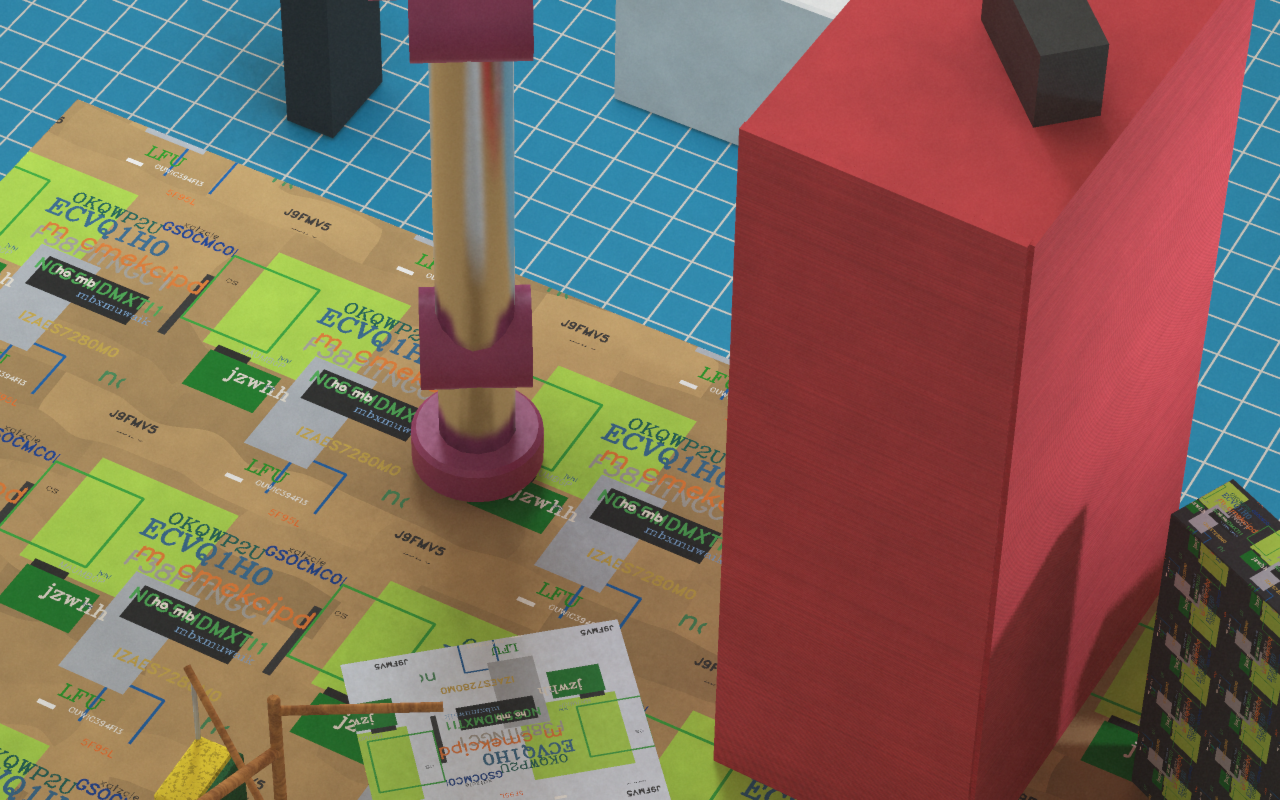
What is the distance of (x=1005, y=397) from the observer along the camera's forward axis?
9.302 feet

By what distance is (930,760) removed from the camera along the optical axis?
3122 mm

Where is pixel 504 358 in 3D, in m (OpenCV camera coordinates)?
(-0.101, -0.031, 3.335)

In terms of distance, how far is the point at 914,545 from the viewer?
2.979 meters

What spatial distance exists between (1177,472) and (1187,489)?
57.15 inches

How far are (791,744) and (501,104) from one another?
50.2cm

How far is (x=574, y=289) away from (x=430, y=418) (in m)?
1.476

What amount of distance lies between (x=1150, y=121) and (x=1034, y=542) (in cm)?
31.7

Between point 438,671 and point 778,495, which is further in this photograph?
point 438,671

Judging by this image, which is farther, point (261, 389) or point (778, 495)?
point (261, 389)

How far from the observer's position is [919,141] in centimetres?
280.0

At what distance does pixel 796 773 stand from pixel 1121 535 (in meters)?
0.288

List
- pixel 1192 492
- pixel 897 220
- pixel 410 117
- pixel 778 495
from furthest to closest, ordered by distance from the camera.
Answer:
pixel 410 117
pixel 1192 492
pixel 778 495
pixel 897 220

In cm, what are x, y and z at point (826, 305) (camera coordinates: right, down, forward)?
(11.9, -6.0, 287.0)

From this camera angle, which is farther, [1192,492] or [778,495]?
[1192,492]

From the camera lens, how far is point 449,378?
131.68 inches

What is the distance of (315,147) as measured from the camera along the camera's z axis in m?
5.061

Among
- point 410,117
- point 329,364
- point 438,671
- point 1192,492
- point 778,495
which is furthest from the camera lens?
point 410,117

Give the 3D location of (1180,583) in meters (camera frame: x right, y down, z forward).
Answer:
(0.370, 0.126, 3.072)

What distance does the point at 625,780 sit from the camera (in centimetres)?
324.7

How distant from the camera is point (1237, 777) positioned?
122.90 inches

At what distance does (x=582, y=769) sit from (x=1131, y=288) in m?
0.576

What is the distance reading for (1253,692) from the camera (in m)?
3.053
